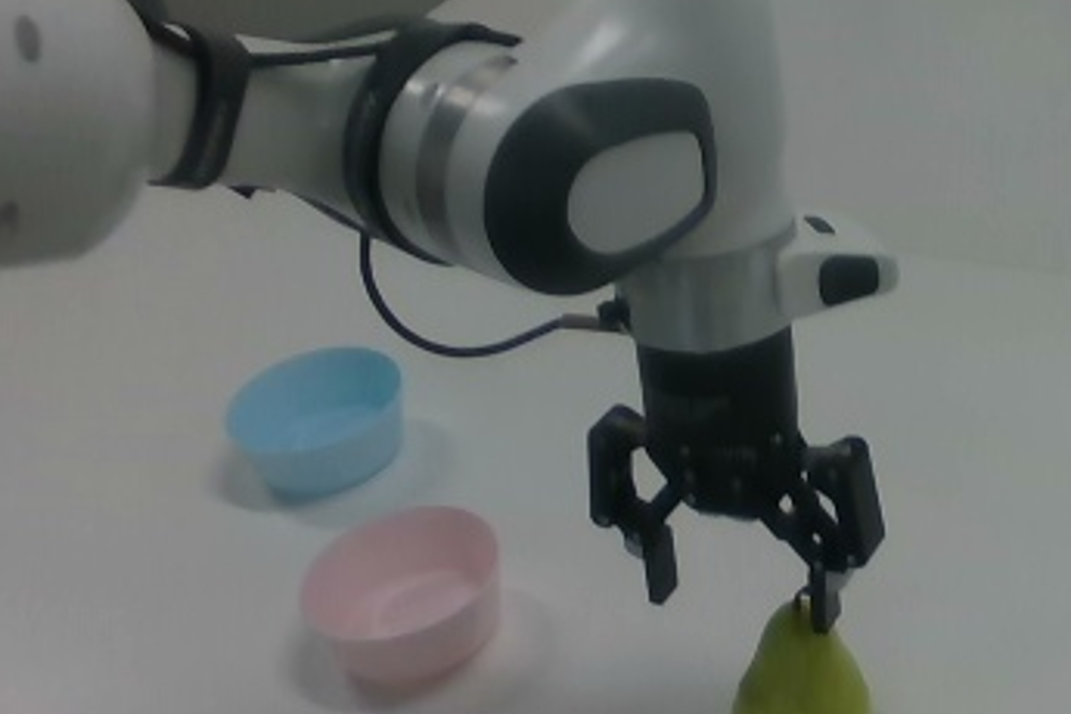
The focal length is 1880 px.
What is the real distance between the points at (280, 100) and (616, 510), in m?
0.28
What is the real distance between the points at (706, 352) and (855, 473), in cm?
9.2
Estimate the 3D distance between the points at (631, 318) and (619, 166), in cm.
12.1
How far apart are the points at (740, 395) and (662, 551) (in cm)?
13.6
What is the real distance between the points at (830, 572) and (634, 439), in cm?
11.7
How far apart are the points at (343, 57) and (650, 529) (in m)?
0.29
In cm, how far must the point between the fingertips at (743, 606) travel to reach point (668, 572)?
4.5
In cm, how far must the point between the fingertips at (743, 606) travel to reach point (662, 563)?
4.7
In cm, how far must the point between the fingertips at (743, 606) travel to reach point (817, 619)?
4.9
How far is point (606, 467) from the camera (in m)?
0.94
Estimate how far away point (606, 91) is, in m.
0.76
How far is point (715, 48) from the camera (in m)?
0.79
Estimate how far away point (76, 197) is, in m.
0.60
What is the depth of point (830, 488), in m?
0.89
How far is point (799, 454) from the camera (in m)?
0.90
